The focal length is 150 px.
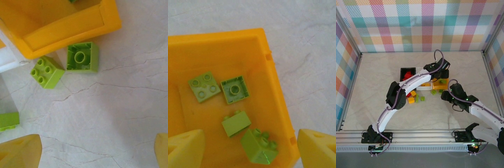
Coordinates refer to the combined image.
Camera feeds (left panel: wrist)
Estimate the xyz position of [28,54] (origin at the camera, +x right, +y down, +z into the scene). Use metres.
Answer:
(-0.066, -0.035, 0.185)

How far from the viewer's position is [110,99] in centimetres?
17.5

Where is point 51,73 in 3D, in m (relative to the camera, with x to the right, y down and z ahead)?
(-0.040, -0.013, 0.191)

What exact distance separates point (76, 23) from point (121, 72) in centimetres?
7.2

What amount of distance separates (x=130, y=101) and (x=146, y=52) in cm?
5.6

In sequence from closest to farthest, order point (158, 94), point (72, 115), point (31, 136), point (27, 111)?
point (31, 136)
point (158, 94)
point (72, 115)
point (27, 111)

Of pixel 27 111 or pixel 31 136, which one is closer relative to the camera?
pixel 31 136

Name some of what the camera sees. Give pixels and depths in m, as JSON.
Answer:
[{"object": "upturned green brick", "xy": [82, 57], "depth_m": 0.181}, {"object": "studded green brick", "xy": [47, 71], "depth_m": 0.193}]

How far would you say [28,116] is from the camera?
0.229 m

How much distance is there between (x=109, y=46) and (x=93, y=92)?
2.30 inches

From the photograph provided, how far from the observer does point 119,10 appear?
17.7 centimetres

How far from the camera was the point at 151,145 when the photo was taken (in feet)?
0.499

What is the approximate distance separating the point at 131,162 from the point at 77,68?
0.400 ft

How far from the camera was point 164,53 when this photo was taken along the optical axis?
0.152 m

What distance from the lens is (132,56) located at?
167mm

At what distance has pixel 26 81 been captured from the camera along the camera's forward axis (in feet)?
0.774

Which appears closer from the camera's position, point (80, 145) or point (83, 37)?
point (83, 37)

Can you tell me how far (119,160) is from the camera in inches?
6.54
